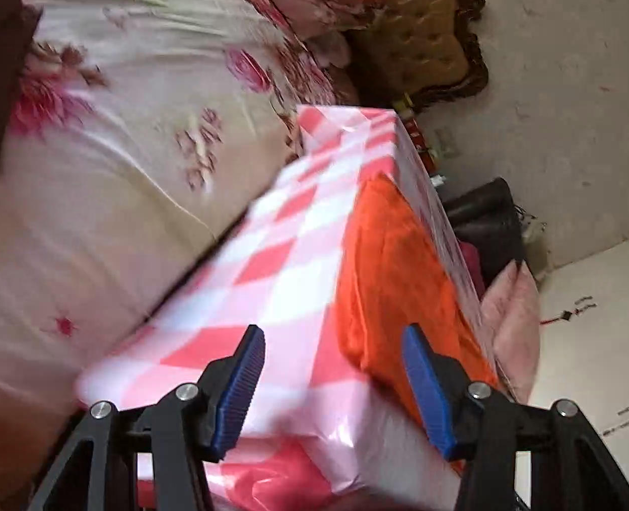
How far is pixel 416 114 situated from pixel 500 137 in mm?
492

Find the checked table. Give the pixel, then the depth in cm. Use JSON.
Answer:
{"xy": [277, 276], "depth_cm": 24.7}

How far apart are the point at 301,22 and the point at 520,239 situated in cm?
143.7

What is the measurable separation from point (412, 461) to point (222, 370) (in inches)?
4.84

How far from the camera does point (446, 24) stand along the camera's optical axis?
109.1cm

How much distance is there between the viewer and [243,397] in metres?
0.093

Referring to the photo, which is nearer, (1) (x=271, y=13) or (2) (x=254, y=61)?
(2) (x=254, y=61)

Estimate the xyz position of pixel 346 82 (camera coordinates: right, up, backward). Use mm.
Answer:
(133, 772, -1233)

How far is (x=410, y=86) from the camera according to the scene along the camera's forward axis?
52.10 inches

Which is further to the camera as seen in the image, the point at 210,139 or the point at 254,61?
the point at 254,61

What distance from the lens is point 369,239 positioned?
20.5 centimetres

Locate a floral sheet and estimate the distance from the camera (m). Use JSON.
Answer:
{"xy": [111, 150], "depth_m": 0.258}

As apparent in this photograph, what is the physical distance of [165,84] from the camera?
34.1 cm

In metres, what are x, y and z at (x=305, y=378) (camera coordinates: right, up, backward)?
(-0.005, -0.060, -0.143)

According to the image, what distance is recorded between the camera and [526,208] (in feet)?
5.081

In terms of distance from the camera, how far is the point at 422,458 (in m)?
0.151

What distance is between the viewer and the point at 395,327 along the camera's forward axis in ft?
0.553

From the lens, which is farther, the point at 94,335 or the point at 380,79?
the point at 380,79

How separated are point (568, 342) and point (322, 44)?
1.906 m
